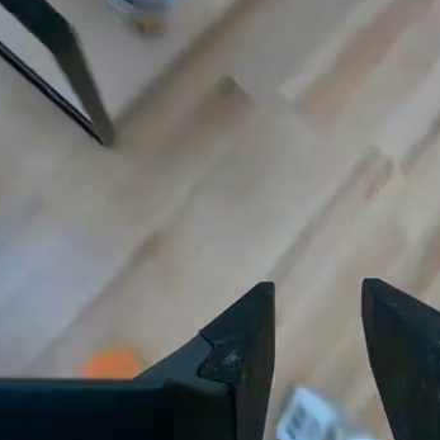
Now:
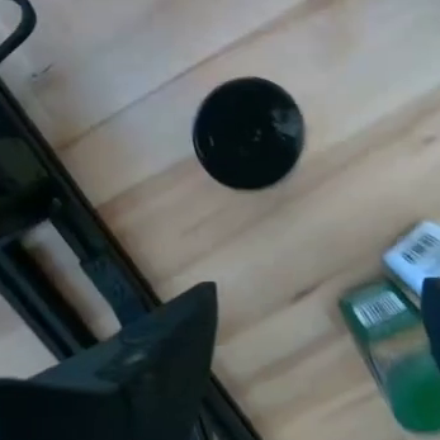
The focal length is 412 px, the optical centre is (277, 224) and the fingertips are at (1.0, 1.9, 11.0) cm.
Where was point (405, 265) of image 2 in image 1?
out of view
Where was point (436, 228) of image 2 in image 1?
[306, 395]
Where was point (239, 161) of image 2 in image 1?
out of view
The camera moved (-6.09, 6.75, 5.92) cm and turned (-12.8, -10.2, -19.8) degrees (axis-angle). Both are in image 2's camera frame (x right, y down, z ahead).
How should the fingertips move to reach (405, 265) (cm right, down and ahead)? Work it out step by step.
In image 1: out of view, so can't triangulate
Estimated depth ~ 26.4 cm
Right of the camera = (x - centre x) * depth / focal length = (405 - 277) * 26.4 / 412 = 8.2 cm
Down from the camera = (y - centre y) * depth / focal length = (265 - 224) * 26.4 / 412 = 2.6 cm
From the fingertips = (right, down, depth) - fingertips = (8.2, 2.6, 26.4) - (1.0, 1.9, 11.0) = (7.2, 0.7, 15.4) cm
Is that point where the fingertips would close? no
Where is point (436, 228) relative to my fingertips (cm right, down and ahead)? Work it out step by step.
In image 1: (306, 395)
Lens distortion: small
Corrected for the turn = (306, 395) rotated by (12.8, 10.2, 19.8) degrees = (334, 310)
Shift in x = 334 - 436 = -102 px
Pixels from centre = 334 - 277 = 57 px
Depth = (focal length * move right - pixels from centre * move ahead) / shift = (412 * (-6.09) - 57 * 5.92) / (-102) = (-2509.08 - 337.44) / (-102) = -2846.52 / (-102) = 27.9 cm
Right of the camera = (x - centre x) * depth / focal length = (436 - 277) * 27.9 / 412 = 10.8 cm
Down from the camera = (y - centre y) * depth / focal length = (228 - 224) * 27.9 / 412 = 0.3 cm
From the fingertips = (right, down, depth) - fingertips = (10.8, 0.3, 27.9) - (1.0, 1.9, 11.0) = (9.8, -1.6, 16.9) cm
Is that point where the fingertips would close? no
